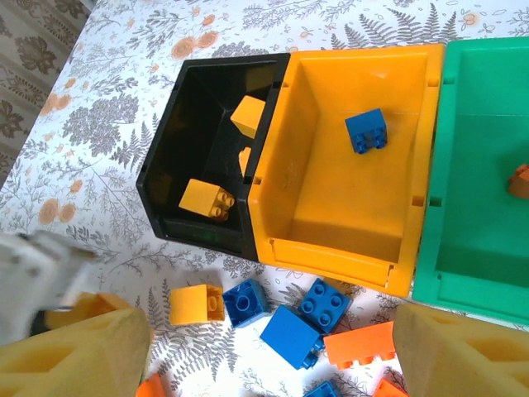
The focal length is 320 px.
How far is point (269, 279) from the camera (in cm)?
30.2
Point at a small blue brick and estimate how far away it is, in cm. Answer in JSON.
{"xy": [246, 305], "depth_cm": 28.5}
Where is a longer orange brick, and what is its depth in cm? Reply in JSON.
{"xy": [362, 343], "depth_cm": 22.7}
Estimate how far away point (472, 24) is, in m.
0.313
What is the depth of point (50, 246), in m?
0.197
